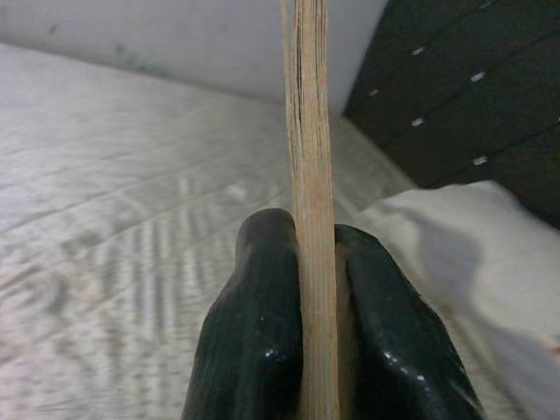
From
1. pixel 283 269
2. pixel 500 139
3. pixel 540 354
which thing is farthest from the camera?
pixel 500 139

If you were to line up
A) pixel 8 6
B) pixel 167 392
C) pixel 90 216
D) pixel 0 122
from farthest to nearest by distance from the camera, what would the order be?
1. pixel 8 6
2. pixel 0 122
3. pixel 90 216
4. pixel 167 392

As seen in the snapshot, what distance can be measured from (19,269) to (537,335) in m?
0.693

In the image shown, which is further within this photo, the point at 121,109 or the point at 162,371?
the point at 121,109

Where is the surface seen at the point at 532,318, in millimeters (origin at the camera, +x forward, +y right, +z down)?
(561, 363, 155)

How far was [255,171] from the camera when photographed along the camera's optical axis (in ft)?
3.001

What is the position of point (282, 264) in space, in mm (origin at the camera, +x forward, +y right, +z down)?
(69, 0, 9)

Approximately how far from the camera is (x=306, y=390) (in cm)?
6.6

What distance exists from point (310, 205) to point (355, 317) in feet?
0.077

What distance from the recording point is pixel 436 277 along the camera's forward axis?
0.700 meters

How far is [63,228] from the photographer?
574mm

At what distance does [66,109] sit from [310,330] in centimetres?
97.3

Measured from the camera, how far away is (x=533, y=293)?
1.913ft

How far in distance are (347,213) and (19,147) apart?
656 millimetres

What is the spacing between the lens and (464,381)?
5.8 cm

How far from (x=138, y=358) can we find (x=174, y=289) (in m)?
0.117

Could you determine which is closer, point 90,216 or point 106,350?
point 106,350

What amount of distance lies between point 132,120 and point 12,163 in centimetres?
31.9

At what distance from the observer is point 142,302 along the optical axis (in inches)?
19.98

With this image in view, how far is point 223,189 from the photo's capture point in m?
0.805

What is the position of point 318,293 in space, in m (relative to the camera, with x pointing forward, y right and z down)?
(0.070, 0.007, 0.015)

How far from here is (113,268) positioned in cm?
54.0

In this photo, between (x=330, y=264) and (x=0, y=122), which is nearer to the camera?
(x=330, y=264)
